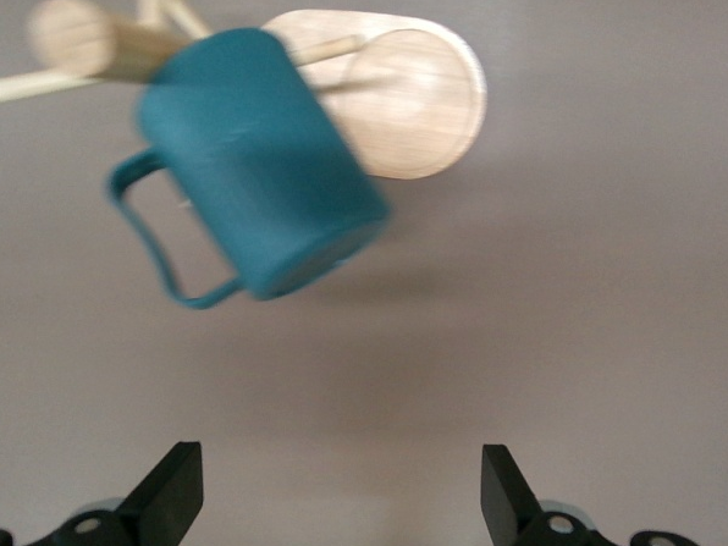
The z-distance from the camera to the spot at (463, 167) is forty-four centimetres.
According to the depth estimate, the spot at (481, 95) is forty-one centimetres from the camera.
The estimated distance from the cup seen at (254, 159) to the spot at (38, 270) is forty-four centimetres.
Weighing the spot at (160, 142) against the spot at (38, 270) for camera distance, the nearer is the spot at (160, 142).
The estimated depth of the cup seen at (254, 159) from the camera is nineteen centimetres.
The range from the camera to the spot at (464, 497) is fifty-seven centimetres.
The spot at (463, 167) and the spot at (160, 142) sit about thirty-one centimetres from each other.
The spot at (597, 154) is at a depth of forty-three centimetres.
